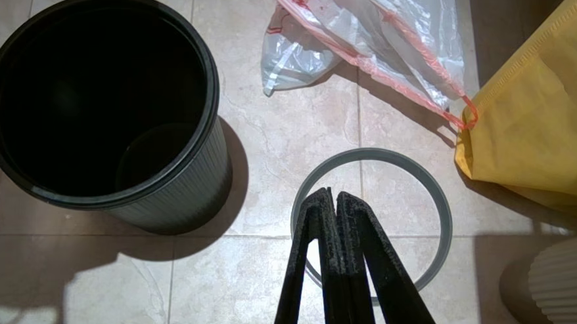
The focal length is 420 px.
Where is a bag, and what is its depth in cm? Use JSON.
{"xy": [380, 25], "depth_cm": 59.9}
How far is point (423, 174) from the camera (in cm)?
67.2
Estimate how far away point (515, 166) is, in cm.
57.2
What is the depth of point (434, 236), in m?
0.663
